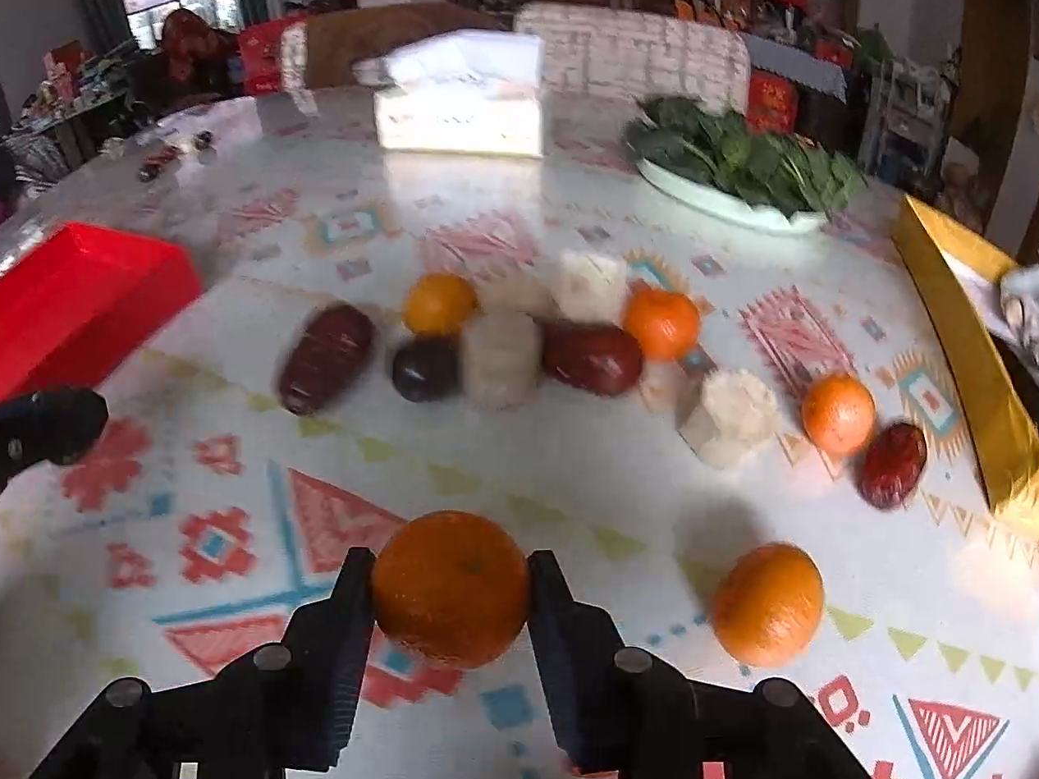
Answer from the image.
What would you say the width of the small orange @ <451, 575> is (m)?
0.035 meters

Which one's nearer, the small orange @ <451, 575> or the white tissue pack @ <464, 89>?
The small orange

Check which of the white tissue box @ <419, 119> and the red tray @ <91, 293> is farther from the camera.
The white tissue box

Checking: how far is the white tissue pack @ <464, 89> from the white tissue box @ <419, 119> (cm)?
4.5 centimeters

